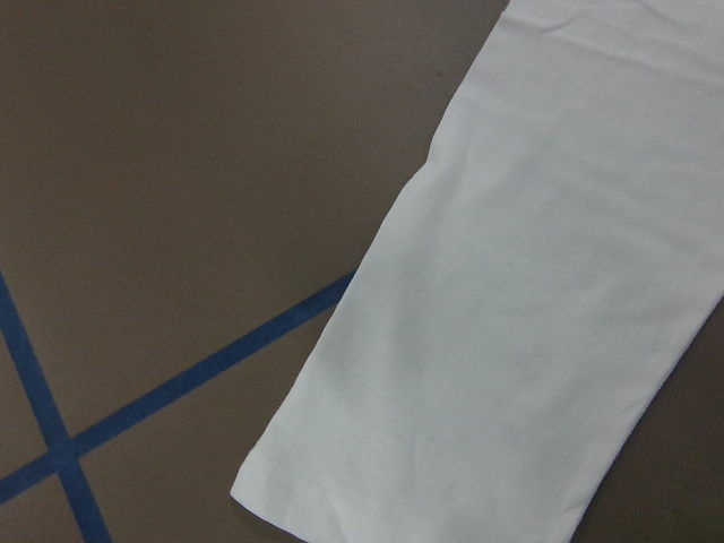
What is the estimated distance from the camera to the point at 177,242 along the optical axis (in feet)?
0.870

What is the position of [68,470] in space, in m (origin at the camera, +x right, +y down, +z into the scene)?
(-0.128, 0.085, 0.228)

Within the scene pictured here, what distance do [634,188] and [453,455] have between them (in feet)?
0.536

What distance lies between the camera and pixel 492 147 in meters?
0.279

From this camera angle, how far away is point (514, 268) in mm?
254

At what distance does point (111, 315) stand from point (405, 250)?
0.145 m

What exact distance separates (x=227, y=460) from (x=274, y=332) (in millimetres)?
60

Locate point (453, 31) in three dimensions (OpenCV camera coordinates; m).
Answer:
(0.053, -0.143, 0.310)

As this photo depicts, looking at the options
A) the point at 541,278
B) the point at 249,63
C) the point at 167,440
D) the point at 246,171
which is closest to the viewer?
the point at 167,440

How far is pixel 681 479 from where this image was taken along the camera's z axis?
0.220m

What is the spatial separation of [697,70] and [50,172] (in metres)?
0.362

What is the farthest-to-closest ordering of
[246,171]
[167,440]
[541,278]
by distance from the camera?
[246,171] → [541,278] → [167,440]

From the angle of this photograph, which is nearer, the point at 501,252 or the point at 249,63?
the point at 501,252

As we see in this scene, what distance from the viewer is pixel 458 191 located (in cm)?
27.0

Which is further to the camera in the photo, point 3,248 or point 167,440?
point 3,248

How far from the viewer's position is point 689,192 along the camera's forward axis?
0.267m

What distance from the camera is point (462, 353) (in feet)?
0.787

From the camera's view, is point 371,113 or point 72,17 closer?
point 371,113

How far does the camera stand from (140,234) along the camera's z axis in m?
0.267

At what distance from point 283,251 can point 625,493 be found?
7.32 inches

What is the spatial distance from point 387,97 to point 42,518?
261mm

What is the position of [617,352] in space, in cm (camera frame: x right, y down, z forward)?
(11.5, 3.5, 23.9)

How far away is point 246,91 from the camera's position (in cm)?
29.8
